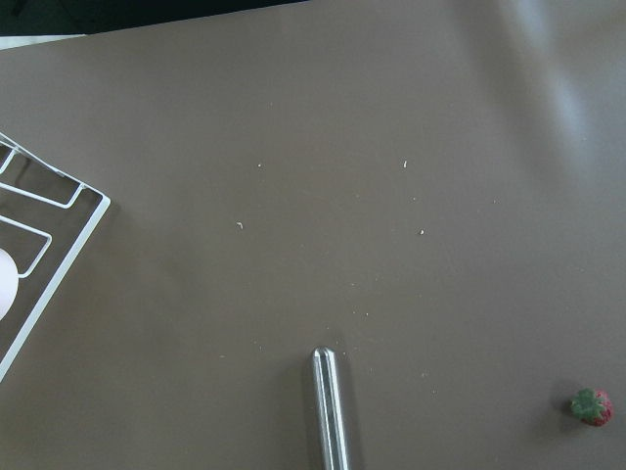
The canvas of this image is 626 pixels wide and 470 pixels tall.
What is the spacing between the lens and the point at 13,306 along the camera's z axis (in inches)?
16.47

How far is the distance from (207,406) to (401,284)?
0.690 ft

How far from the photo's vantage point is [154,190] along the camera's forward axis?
448 millimetres

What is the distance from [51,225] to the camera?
0.435 metres

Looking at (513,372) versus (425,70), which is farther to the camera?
(425,70)

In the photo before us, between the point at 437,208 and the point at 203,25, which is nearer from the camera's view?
the point at 437,208

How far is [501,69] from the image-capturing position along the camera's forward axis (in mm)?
488

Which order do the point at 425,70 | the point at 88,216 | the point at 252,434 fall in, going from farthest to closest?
the point at 425,70 → the point at 88,216 → the point at 252,434

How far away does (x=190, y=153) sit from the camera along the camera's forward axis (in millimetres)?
457

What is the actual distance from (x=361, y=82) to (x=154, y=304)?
30.5 cm

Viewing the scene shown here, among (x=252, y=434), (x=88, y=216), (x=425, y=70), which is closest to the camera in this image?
(x=252, y=434)

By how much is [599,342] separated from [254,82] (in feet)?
1.394

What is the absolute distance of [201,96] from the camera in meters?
0.470

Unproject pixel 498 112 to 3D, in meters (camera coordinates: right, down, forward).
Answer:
(0.194, -0.132, 0.477)

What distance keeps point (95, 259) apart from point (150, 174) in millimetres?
97

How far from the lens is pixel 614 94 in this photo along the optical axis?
1.596ft

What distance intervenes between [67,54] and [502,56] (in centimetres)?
46.2

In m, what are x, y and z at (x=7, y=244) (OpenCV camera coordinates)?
(-0.291, 0.006, 0.431)

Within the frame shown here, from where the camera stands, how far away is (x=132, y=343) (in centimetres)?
41.7

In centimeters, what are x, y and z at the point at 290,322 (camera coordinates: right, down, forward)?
(-2.1, 7.9, 42.5)

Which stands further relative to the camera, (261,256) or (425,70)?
(425,70)

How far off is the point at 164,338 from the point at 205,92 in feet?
0.820

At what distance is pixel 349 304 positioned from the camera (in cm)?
43.1
